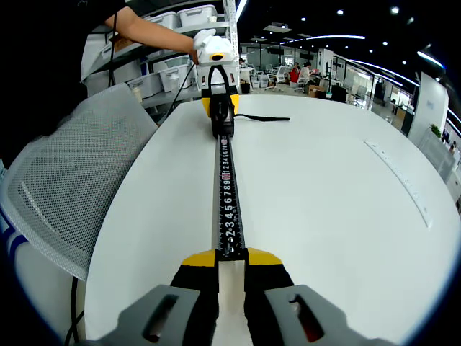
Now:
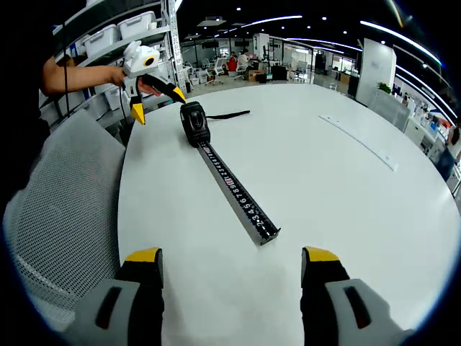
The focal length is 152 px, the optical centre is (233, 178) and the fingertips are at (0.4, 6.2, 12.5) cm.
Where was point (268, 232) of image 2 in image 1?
[232, 248]
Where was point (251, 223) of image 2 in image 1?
[219, 228]
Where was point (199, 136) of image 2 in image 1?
[221, 127]
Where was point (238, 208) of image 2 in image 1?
[219, 208]
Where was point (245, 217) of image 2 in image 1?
[220, 220]
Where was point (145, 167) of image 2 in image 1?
[164, 148]
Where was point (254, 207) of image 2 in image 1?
[235, 212]
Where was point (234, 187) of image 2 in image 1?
[227, 183]
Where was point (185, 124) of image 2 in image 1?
[211, 112]
